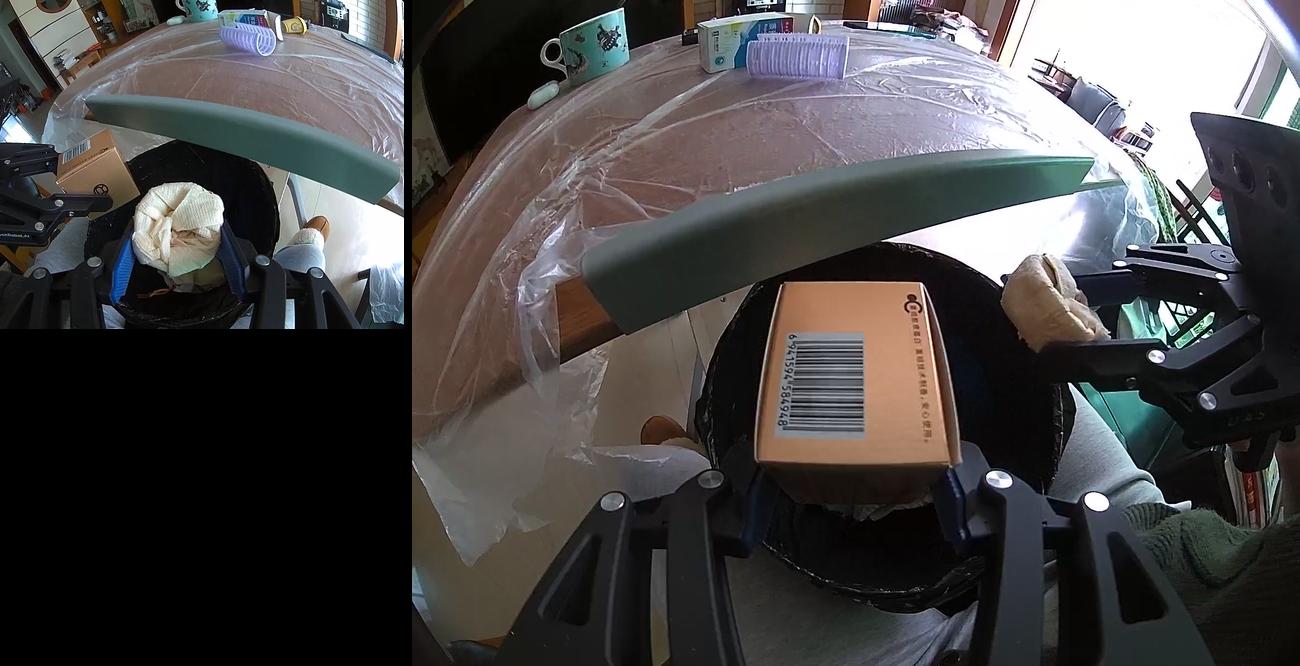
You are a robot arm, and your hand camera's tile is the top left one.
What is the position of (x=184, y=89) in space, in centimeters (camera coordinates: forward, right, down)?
(18.1, -1.6, -7.6)

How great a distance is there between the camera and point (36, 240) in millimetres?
86

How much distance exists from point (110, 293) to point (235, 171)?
21.3 cm

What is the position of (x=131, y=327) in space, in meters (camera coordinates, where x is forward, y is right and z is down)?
(0.209, -0.106, 0.264)

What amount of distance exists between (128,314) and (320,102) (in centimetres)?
27.8

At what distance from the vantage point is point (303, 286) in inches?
2.46

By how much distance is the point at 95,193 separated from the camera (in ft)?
0.466

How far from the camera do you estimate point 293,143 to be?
0.347 ft

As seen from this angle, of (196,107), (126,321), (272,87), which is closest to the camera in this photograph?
(196,107)

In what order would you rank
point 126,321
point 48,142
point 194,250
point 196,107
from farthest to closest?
point 48,142 → point 126,321 → point 196,107 → point 194,250

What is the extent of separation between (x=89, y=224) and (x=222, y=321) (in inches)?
8.05

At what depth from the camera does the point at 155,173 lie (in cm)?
28.4

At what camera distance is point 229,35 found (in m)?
0.207

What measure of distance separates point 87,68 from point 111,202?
9.129ft

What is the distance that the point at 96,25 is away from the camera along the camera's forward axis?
73.76 inches

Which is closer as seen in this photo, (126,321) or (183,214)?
(183,214)

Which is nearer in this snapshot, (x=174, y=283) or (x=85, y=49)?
(x=174, y=283)

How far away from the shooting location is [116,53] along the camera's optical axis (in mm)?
346

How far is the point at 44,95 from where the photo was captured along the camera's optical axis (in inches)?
102.36

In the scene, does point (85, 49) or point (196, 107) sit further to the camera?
point (85, 49)

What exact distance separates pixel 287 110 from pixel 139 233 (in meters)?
0.139

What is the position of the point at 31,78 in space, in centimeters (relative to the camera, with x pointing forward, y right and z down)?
(229.7, -316.6, -178.0)

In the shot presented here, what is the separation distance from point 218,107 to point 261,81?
0.080 meters
